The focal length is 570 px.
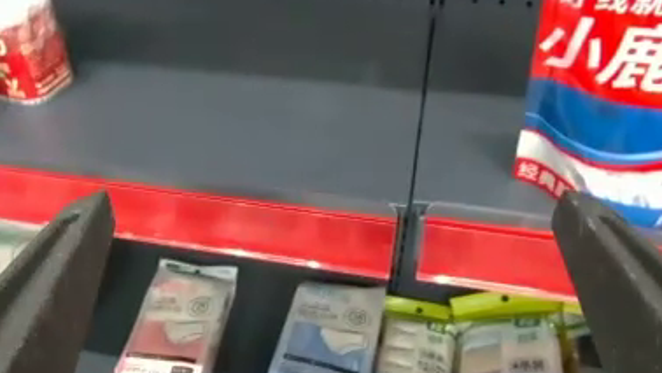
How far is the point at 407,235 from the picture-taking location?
1.167ft

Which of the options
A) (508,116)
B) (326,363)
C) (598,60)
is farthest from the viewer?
(326,363)

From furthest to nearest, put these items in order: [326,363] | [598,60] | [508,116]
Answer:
1. [326,363]
2. [508,116]
3. [598,60]

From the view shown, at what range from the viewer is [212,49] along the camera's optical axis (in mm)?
514

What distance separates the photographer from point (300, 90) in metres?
0.463

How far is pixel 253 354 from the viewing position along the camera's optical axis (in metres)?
0.736

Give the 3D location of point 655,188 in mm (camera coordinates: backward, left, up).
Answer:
(-321, -170, -2)

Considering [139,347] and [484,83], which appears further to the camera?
[139,347]

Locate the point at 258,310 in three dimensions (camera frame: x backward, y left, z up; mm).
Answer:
(-781, 101, -171)

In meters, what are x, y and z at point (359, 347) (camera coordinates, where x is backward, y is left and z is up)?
(-0.706, -0.034, -0.198)

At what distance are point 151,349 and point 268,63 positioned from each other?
405 millimetres

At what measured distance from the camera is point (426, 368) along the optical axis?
69.3cm

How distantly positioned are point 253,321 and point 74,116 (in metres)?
0.424

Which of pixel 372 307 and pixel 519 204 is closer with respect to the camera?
pixel 519 204

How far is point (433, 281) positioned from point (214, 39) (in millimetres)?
312

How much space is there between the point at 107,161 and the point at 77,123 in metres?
0.064

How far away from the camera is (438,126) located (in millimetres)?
423

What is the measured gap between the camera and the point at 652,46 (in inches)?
11.41

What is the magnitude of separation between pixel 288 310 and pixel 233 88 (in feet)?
1.334

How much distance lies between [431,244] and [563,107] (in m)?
0.101

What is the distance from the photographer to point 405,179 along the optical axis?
1.226 feet

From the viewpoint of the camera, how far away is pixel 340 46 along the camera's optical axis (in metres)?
0.523

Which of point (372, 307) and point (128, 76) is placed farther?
point (372, 307)
